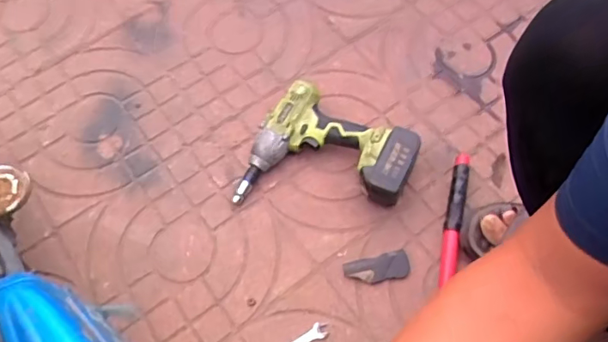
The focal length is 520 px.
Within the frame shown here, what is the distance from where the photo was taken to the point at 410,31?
1014 mm

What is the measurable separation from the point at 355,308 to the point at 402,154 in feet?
0.793

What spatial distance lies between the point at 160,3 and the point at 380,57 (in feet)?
1.498

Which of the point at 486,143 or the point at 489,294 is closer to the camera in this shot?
the point at 489,294

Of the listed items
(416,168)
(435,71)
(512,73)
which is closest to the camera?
(512,73)

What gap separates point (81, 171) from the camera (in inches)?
34.19

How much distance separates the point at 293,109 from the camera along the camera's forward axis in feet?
2.787

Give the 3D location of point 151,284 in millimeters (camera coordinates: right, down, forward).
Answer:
(-229, 171, 781)

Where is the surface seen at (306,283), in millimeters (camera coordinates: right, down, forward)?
(3, 170, 785)

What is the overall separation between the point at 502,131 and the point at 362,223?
0.999 ft

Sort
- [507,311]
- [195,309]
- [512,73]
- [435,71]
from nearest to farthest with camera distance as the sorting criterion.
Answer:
[507,311]
[512,73]
[195,309]
[435,71]

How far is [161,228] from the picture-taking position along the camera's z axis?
32.42 inches

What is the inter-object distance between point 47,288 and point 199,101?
47.8cm

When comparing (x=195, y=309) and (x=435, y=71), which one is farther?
(x=435, y=71)

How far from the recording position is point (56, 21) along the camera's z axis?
3.323 feet

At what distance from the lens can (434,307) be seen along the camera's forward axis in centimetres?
41.1

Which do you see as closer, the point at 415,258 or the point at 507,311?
the point at 507,311

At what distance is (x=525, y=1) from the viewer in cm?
106.2

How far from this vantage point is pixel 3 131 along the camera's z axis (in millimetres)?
902

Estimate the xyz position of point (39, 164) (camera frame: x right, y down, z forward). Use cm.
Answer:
(-44.5, -1.1, 87.5)

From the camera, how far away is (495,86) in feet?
3.107

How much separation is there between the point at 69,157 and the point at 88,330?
45.0 cm

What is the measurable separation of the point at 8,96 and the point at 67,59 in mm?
123
